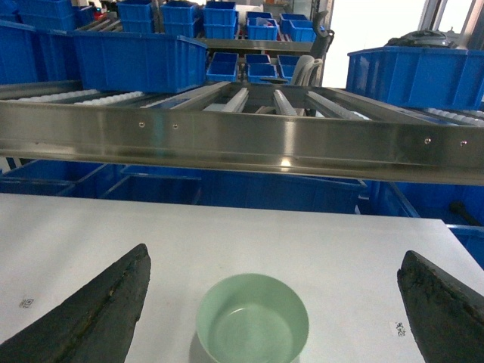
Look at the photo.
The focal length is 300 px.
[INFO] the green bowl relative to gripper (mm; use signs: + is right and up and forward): (-3, -257, 163)
